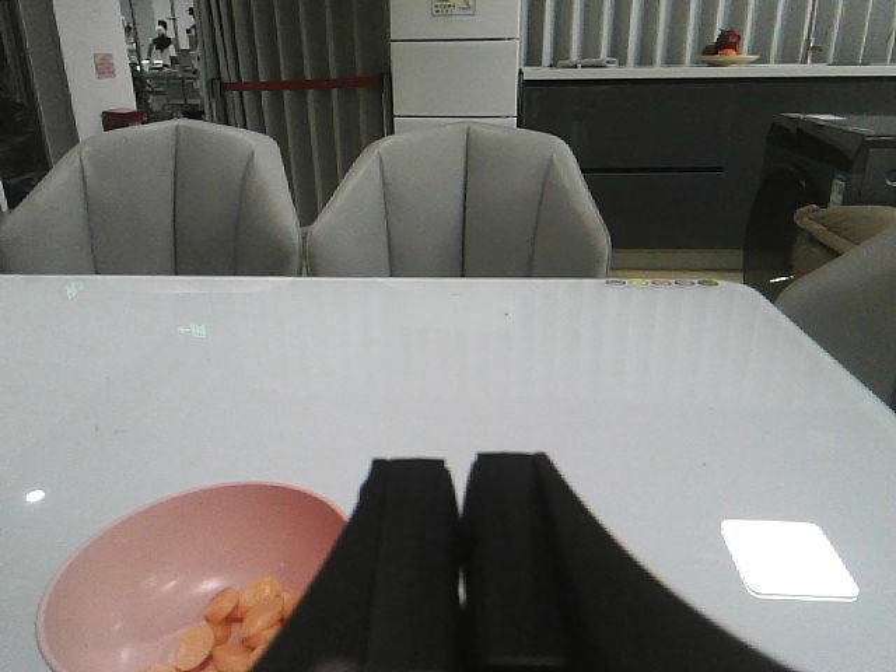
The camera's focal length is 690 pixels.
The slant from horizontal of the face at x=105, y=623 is 66 deg.
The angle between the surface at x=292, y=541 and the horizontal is 68 deg.
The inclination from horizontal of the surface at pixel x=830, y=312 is 78 deg.
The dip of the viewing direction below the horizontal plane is 23 deg.
